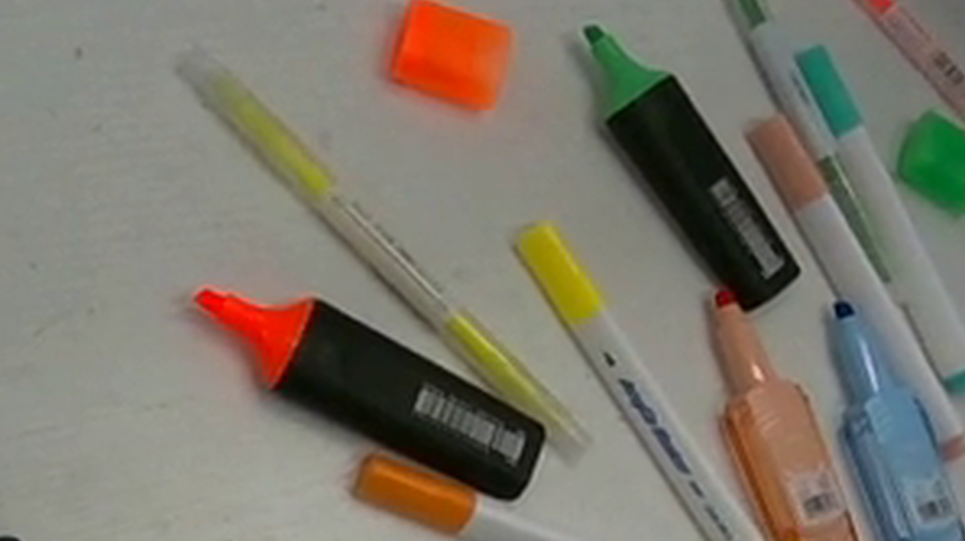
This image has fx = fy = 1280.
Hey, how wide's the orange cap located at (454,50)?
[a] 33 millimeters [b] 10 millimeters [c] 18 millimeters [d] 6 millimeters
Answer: a
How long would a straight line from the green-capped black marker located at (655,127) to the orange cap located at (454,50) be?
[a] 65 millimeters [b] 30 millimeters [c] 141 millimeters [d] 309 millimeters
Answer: a
